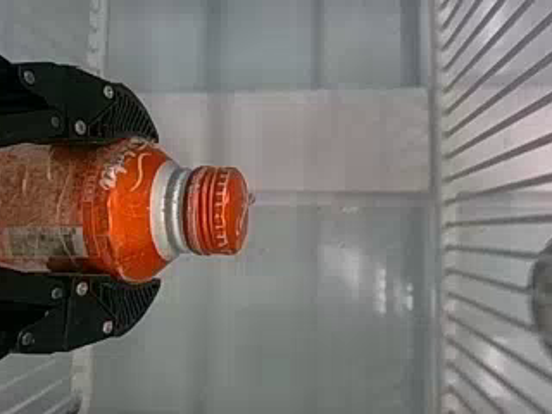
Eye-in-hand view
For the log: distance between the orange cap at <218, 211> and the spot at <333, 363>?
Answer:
Around 22 centimetres.
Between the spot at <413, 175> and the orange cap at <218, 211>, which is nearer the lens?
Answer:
The orange cap at <218, 211>.
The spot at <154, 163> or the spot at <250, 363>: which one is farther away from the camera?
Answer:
The spot at <250, 363>.
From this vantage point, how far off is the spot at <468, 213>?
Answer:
Around 29 centimetres.
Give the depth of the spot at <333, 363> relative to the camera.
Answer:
Around 30 centimetres.
